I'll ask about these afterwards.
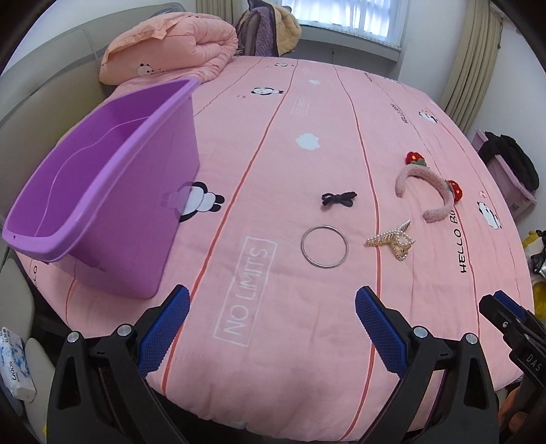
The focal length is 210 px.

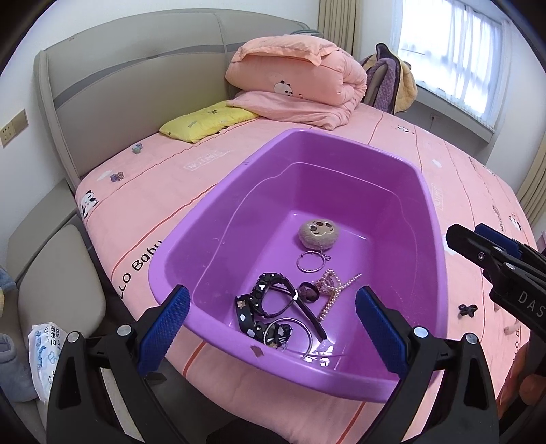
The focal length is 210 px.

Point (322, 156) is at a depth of 14.6 in.
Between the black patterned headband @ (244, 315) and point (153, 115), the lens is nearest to the black patterned headband @ (244, 315).
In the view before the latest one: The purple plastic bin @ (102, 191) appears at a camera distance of 4.7 in.
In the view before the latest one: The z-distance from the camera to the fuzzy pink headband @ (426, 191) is 15.4 in.
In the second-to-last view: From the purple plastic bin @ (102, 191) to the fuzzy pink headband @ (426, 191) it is 22.3 in.
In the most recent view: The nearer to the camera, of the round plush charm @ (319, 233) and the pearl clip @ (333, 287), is the pearl clip.
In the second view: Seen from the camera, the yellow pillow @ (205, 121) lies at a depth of 29.9 in.
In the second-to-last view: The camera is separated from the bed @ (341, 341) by 9.0 in.
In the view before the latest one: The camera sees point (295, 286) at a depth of 10.8 in.
